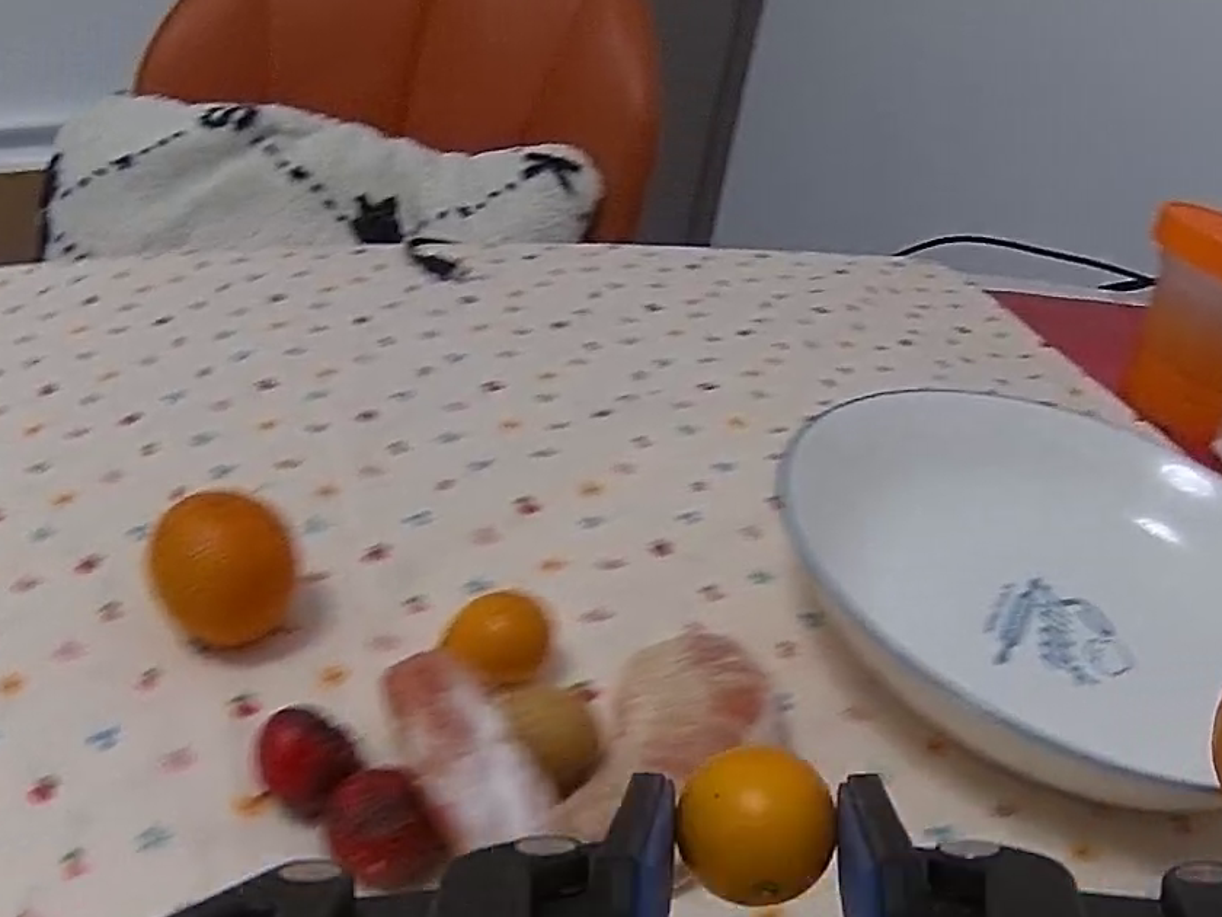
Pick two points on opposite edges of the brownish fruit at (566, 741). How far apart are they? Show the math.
Actual span ≈ 2.5 cm
Edge pixels: (528, 687), (591, 776)
Span in the image = √((591 - 528)² + (776 - 687)²) = 109 px
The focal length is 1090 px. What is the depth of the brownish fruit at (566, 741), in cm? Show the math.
Depth = focal length · actual span / span in the image = 1090 · 2.5 / 109 = 25.0 cm
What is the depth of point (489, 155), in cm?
83.4
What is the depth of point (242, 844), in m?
0.210
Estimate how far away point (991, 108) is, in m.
1.283
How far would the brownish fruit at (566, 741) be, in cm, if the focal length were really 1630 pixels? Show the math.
Depth = focal length · actual span / span in the image = 1630 · 2.5 / 109 = 37.4 cm
